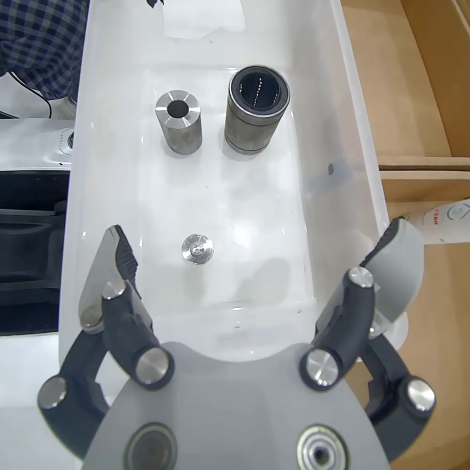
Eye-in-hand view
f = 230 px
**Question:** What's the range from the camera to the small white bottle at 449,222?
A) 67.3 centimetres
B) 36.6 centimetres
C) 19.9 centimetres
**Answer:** C

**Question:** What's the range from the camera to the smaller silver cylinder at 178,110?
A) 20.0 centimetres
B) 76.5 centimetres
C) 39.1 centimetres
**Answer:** A

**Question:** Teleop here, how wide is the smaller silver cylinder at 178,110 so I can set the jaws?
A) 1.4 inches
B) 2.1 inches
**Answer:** A

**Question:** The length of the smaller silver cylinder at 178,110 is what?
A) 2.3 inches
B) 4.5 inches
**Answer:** A

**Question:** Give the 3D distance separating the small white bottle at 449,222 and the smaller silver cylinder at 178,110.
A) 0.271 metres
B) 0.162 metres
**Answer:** A

